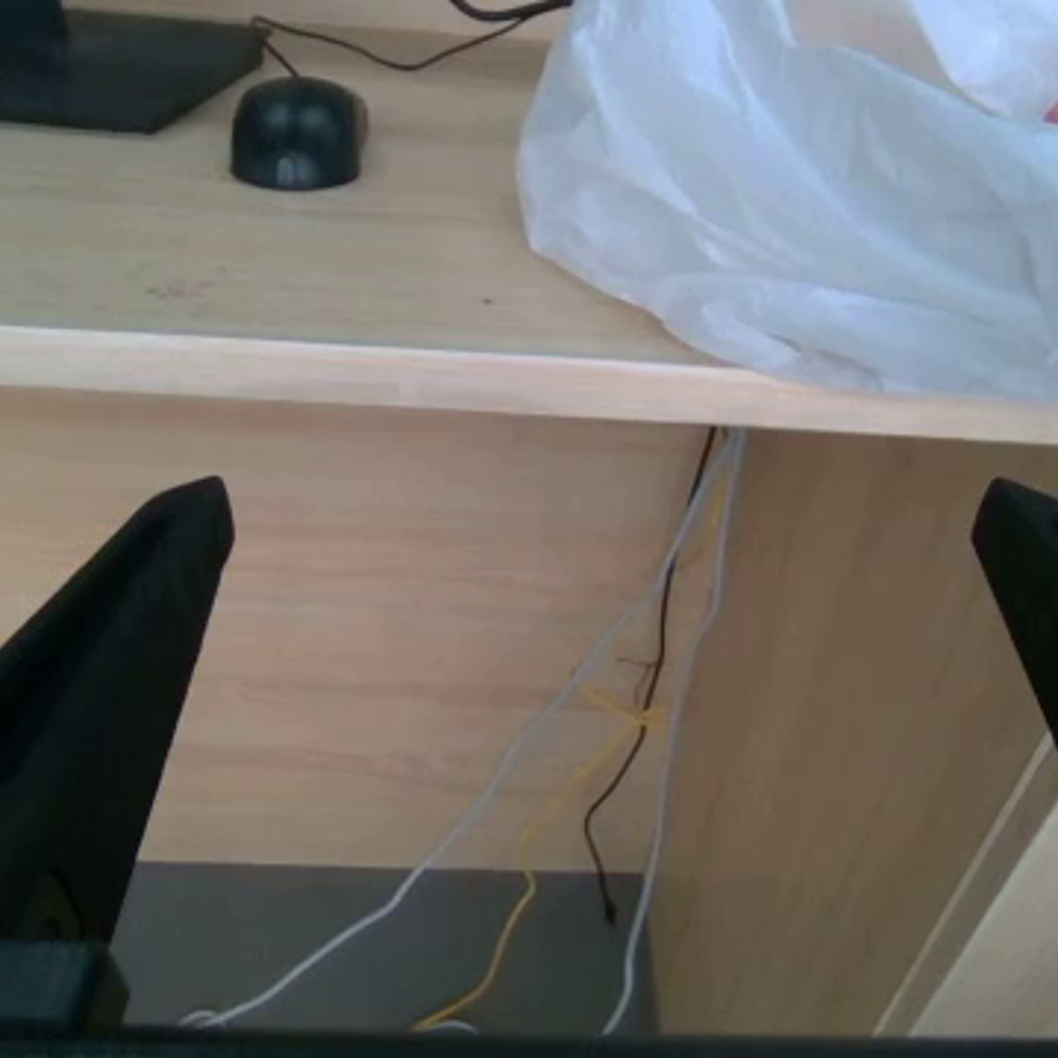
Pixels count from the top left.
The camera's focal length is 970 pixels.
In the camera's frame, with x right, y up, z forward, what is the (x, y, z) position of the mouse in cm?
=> (-8.8, 16.5, 36.8)
